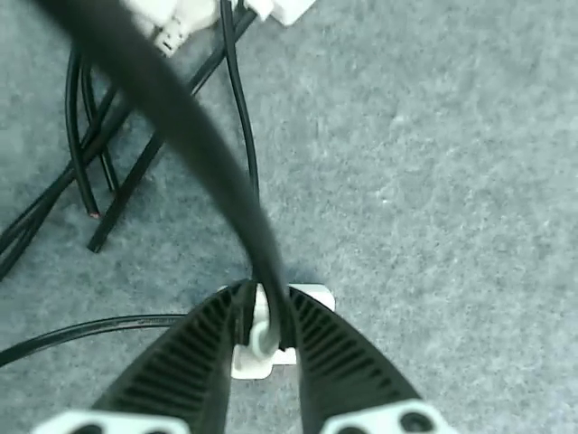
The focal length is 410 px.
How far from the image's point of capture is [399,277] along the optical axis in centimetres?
18.1

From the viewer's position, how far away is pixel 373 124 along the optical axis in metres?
0.186

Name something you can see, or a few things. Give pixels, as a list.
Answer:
- white two-prong plug (272,363)
- thick black wire (172,127)

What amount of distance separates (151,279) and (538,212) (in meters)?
0.176

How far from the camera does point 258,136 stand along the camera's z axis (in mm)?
185

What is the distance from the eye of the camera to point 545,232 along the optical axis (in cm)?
18.3

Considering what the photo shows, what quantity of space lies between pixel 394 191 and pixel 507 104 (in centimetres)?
6.6

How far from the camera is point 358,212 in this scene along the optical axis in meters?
0.183

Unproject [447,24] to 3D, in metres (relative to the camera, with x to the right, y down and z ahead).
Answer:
(0.068, -0.089, 0.188)

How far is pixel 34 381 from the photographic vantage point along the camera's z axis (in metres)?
0.179

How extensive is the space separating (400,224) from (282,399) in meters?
0.093

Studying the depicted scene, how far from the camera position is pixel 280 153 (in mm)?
185

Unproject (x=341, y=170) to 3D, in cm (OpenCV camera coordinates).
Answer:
(1.9, -2.1, 18.4)

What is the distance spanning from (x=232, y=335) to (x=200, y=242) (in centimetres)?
8.1

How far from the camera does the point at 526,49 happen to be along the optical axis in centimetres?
18.8
